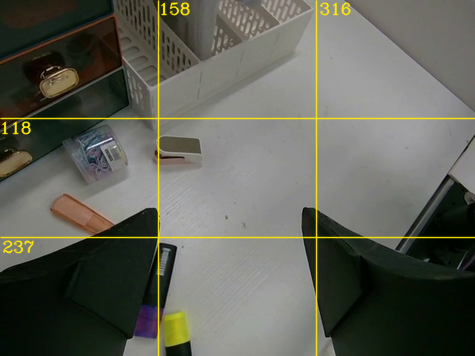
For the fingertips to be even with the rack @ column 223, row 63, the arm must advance 31.0 centimeters.
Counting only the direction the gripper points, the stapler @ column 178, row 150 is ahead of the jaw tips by 19.3 centimeters.
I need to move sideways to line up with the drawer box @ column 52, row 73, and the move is 17.5 centimeters left.
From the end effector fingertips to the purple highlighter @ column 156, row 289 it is 22.7 centimeters.
